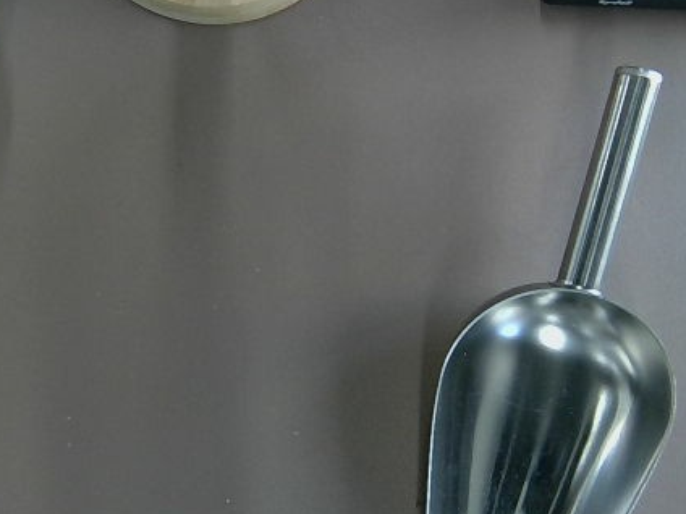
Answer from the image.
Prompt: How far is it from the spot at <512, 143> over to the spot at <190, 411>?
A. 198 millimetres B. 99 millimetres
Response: A

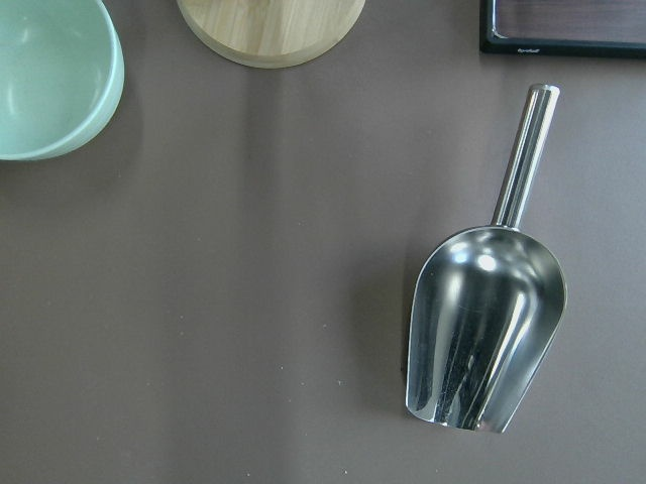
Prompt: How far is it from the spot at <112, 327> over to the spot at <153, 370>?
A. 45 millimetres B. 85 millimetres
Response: A

